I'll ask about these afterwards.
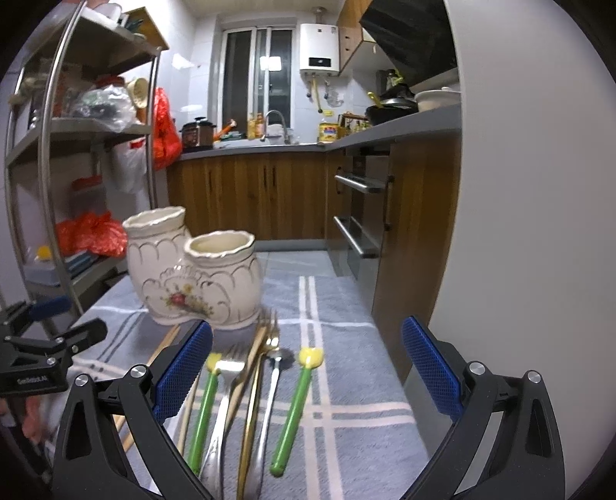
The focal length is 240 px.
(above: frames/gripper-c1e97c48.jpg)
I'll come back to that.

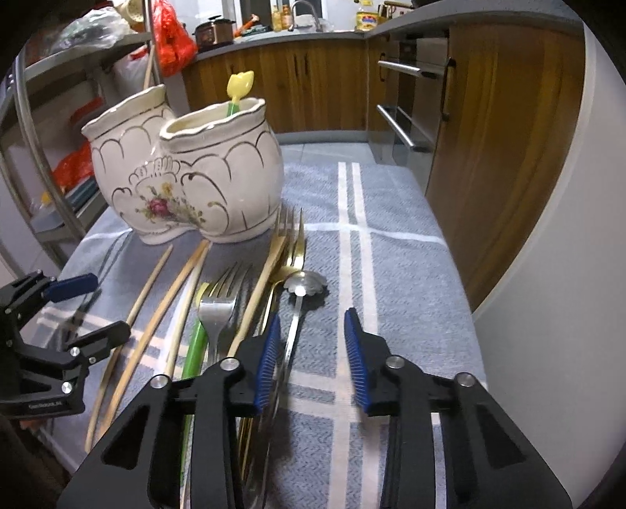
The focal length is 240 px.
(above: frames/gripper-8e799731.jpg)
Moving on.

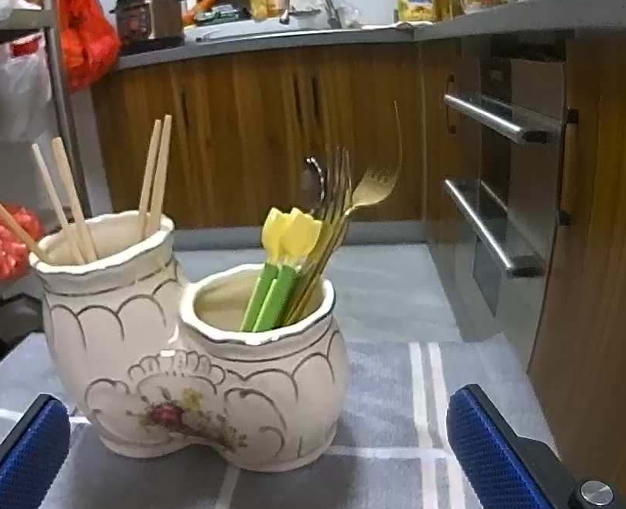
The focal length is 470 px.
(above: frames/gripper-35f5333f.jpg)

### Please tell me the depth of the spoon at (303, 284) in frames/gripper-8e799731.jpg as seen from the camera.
14.9cm.

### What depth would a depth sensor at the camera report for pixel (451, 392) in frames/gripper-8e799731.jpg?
6.4cm.

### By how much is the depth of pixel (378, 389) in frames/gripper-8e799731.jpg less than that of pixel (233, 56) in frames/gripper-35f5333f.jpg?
144.0cm.

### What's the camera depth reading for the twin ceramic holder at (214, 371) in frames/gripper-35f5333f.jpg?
22.1cm.

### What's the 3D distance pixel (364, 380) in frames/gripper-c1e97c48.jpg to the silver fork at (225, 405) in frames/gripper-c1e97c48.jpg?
12.5cm.

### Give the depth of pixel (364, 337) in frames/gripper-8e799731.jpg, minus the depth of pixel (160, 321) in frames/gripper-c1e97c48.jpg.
-15.2cm.

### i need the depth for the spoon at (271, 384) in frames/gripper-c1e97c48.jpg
18.7cm.

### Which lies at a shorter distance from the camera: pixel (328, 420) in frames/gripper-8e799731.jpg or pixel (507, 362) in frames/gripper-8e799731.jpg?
Pixel (328, 420) in frames/gripper-8e799731.jpg.

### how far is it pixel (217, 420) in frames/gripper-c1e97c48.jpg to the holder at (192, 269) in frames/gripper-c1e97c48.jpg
15.2cm.

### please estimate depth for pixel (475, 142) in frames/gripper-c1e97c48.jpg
14.9cm.

